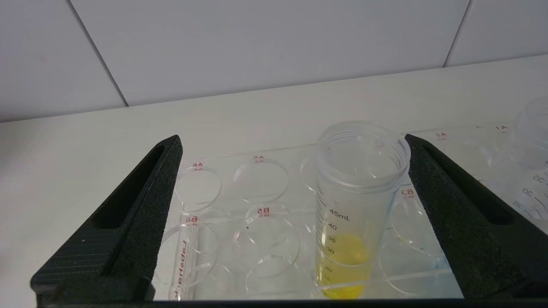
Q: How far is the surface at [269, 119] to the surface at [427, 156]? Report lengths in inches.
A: Estimated: 8.4in.
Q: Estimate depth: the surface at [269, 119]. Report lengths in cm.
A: Roughly 30.1cm.
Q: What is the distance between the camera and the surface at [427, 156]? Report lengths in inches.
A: It's 3.9in away.
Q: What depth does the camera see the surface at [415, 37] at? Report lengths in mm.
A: The camera is 312mm from the surface at [415, 37].
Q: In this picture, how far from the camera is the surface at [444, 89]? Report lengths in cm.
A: It's 31.3cm away.
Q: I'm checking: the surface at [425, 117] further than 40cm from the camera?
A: No.
